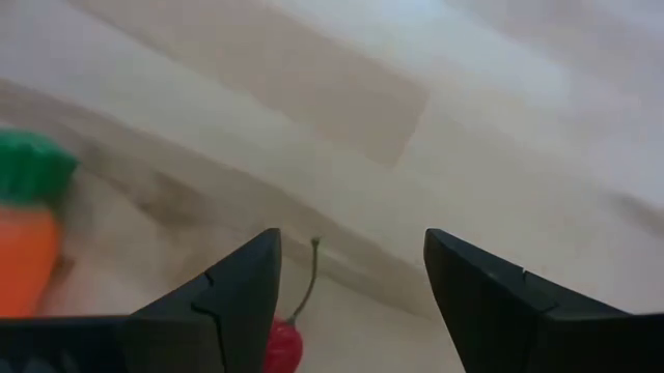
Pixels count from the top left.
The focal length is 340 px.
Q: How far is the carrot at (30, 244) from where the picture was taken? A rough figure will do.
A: Approx. 0.11 meters.
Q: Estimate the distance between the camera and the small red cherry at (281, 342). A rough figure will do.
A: Approx. 0.13 meters.
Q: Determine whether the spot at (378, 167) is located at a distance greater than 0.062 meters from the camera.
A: Yes.
